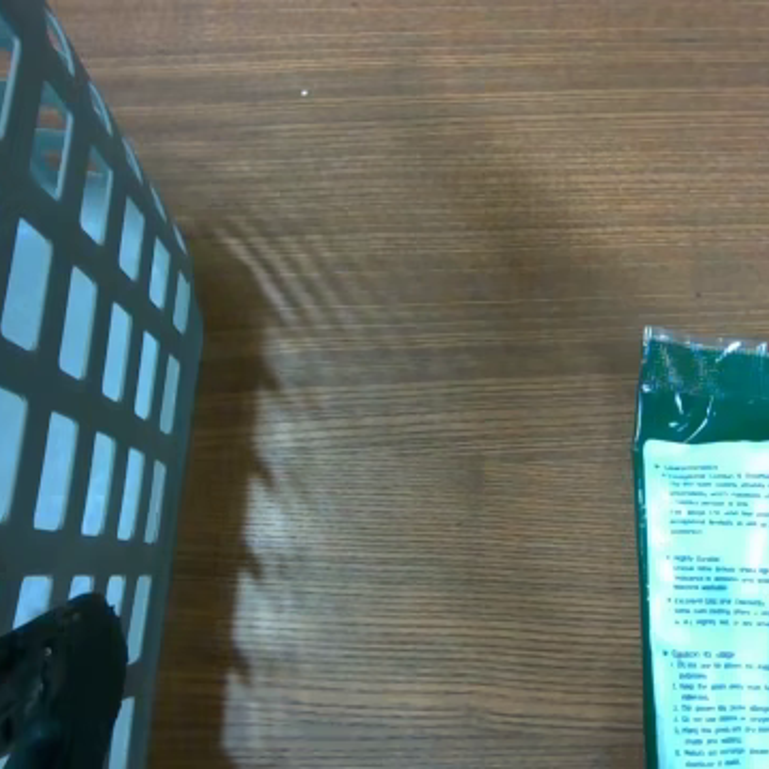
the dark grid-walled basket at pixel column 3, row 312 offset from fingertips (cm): left 10.1, up 2.3 and forward 6.5
